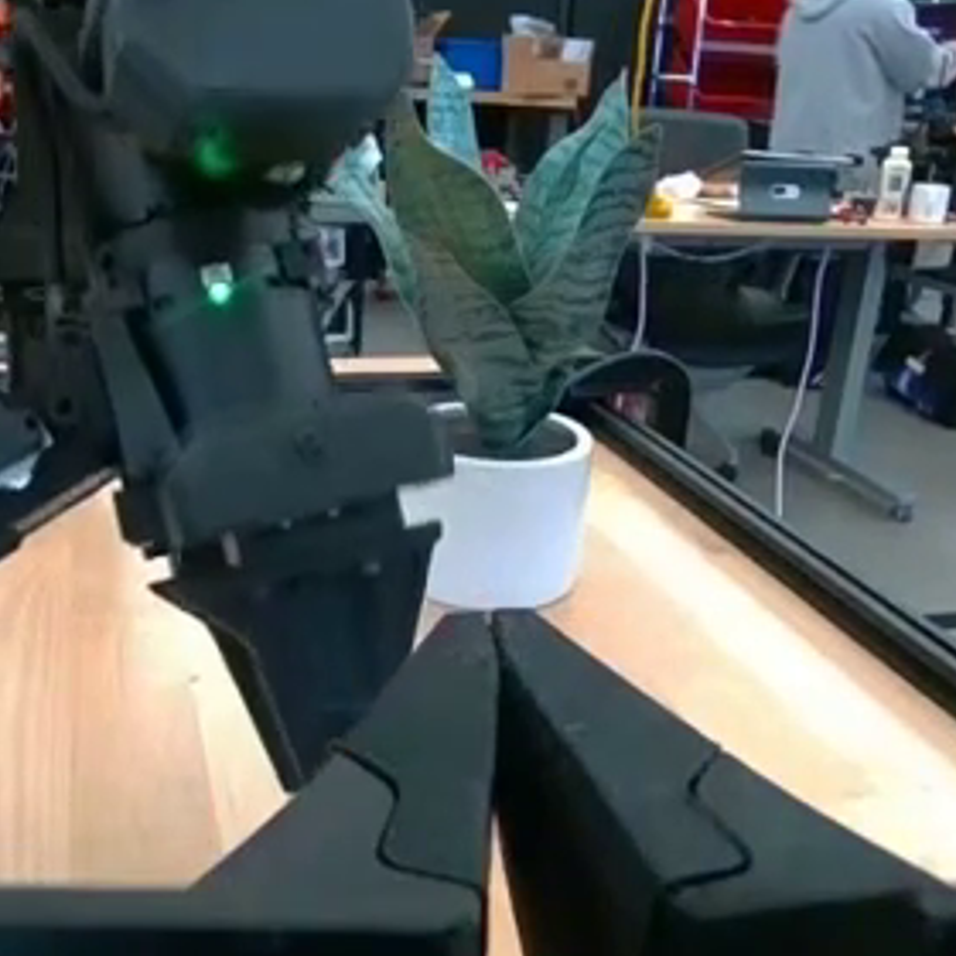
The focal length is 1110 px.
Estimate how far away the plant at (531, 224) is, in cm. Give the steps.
True size ≈ 11.9 cm
Edge pixels: (404, 297), (656, 153)
Size in the image = sqrt((656 - 404)^2 + (297 - 153)^2) = 290 px
Distance from the camera = focal length * true size / size in the image = 1110 * 11.9 / 290 = 45.5 cm
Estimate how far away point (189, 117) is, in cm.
21.0
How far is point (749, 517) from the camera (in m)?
0.593
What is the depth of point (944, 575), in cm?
242.5
